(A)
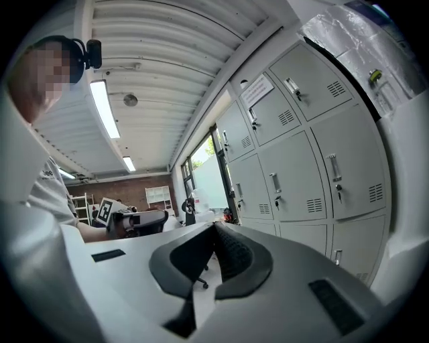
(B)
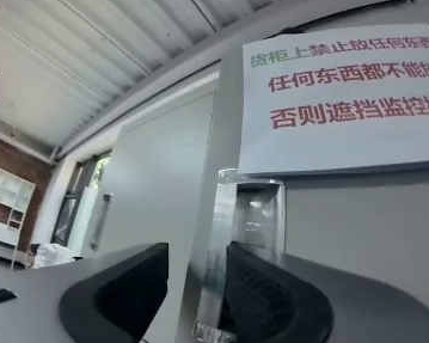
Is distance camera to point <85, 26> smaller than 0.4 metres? no
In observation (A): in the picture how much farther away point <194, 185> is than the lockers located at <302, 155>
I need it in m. 3.05
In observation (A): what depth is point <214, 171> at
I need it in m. 2.41
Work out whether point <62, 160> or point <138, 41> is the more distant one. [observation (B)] point <62, 160>
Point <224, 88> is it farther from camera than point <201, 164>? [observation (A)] no
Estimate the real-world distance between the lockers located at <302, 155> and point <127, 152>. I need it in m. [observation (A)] 3.89
